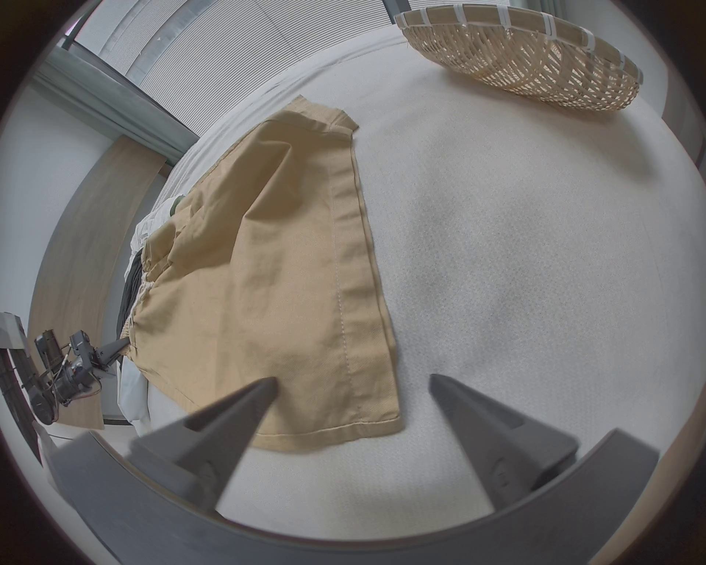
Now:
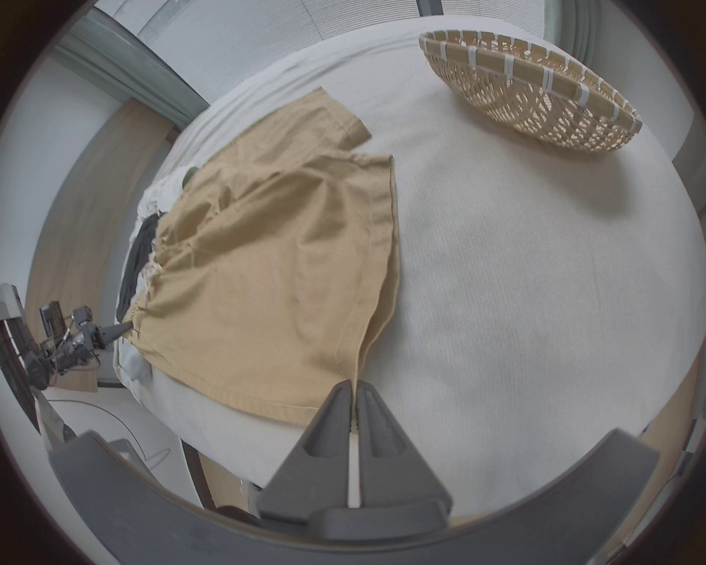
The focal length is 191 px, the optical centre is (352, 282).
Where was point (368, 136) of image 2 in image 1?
[355, 127]
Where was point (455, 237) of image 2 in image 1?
[491, 223]
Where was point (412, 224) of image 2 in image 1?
[428, 214]
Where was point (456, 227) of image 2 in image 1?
[490, 210]
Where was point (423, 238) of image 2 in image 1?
[446, 230]
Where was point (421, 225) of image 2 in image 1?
[441, 213]
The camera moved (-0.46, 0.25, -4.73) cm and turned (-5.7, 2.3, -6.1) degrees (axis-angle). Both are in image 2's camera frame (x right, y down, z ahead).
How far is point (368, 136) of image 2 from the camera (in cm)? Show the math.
Same point in image 1: (355, 127)
Lens distortion: too large to triangulate
Estimated depth: about 18.5 cm
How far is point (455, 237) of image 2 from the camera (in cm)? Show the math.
Same point in image 1: (491, 223)
Lens distortion: too large to triangulate
Estimated depth: about 13.0 cm
